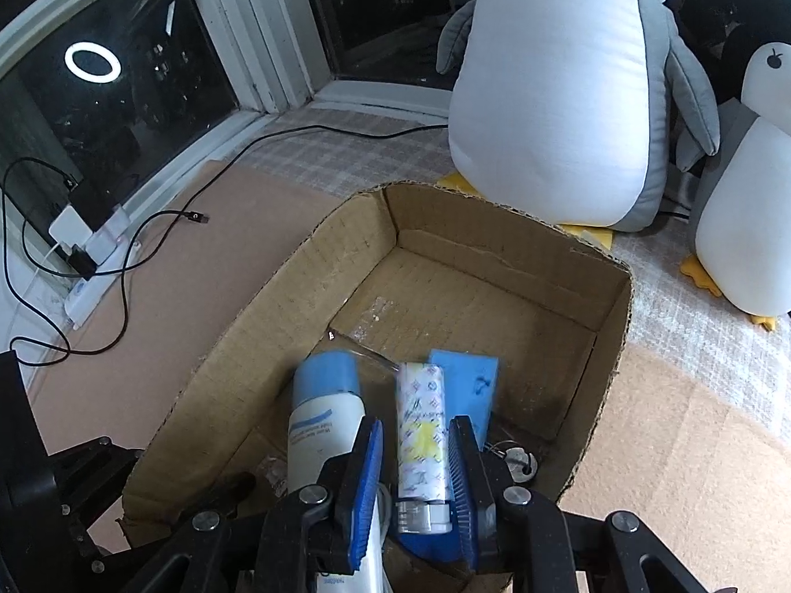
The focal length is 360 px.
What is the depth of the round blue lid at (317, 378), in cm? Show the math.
True span ≈ 3.5 cm
Edge pixels: (293, 383), (356, 371)
Span in the image = √((356 - 293)² + (383 - 371)²) = 64 px
Distance = focal length · true span / span in the image = 360 · 3.5 / 64 = 19.7 cm
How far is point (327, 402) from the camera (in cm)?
16.9
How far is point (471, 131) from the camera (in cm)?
22.4
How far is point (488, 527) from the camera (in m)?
0.070
